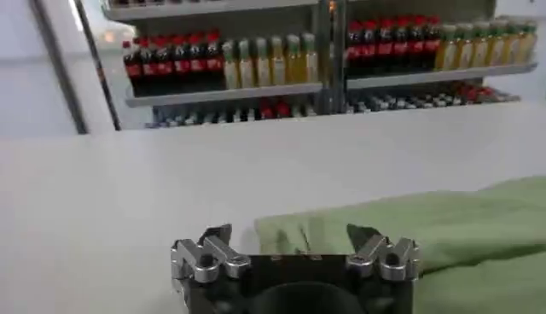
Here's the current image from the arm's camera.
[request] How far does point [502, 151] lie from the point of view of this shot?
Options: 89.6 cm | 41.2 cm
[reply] 41.2 cm
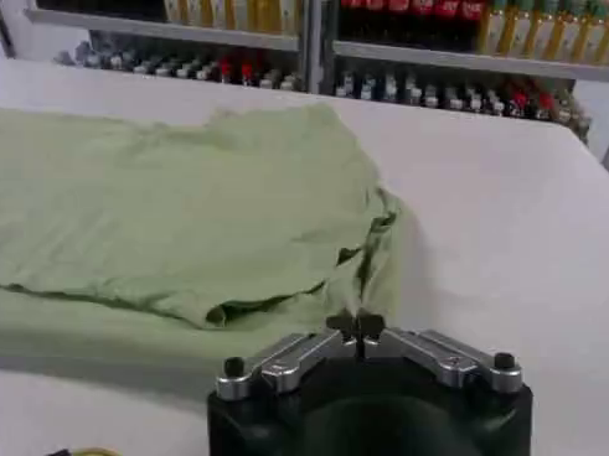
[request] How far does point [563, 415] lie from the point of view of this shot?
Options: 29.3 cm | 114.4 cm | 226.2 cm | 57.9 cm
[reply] 29.3 cm
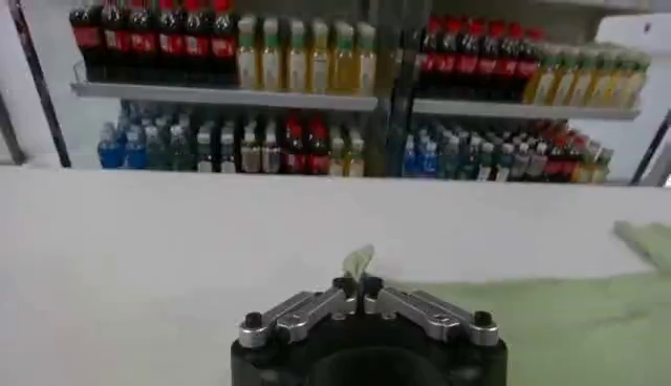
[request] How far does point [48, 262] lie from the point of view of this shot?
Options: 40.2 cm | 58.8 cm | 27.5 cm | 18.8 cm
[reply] 27.5 cm
